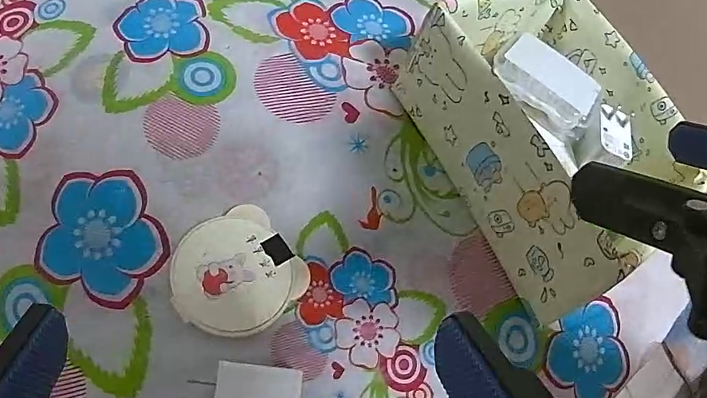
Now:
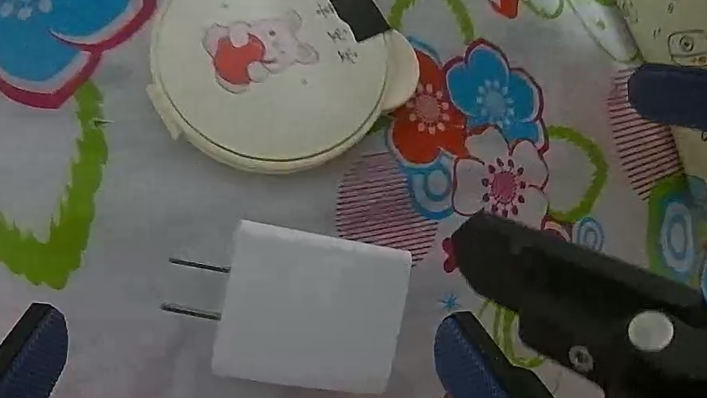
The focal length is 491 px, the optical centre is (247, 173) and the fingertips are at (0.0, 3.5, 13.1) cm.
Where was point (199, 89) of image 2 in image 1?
[196, 298]
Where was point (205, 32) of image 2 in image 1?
[196, 269]
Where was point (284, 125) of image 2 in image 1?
[240, 313]
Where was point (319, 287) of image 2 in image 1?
[259, 388]
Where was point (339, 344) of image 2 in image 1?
out of view
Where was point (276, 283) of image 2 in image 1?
[238, 388]
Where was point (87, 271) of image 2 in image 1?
[146, 390]
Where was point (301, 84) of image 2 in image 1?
[247, 292]
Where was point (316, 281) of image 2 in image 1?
[257, 386]
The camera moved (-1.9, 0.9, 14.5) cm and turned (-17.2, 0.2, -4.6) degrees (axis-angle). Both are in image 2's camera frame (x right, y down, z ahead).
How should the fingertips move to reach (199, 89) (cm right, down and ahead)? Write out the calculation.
Match in image 1: (196, 298)
Lens distortion: too large to triangulate
Estimated depth ≈ 13.9 cm
Right of the camera = (x − centre x) × depth ÷ focal length = (199 − 247) × 13.9 ÷ 491 = -1.4 cm
Down from the camera = (y − centre y) × depth ÷ focal length = (89 − 173) × 13.9 ÷ 491 = -2.4 cm
From the fingertips = (right, down, depth) − fingertips = (-1.4, -2.4, 13.9) − (0.0, 3.5, 13.1) = (-1.4, -5.9, 0.8) cm
Between the fingers? no
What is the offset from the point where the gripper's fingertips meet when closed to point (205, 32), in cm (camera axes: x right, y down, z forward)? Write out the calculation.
Match in image 1: (196, 269)
Lens distortion: too large to triangulate
Estimated depth ≈ 14.2 cm
Right of the camera = (x − centre x) × depth ÷ focal length = (205 − 247) × 14.2 ÷ 491 = -1.2 cm
Down from the camera = (y − centre y) × depth ÷ focal length = (32 − 173) × 14.2 ÷ 491 = -4.1 cm
From the fingertips = (right, down, depth) − fingertips = (-1.2, -4.1, 14.2) − (0.0, 3.5, 13.1) = (-1.2, -7.6, 1.1) cm
Between the fingers? no
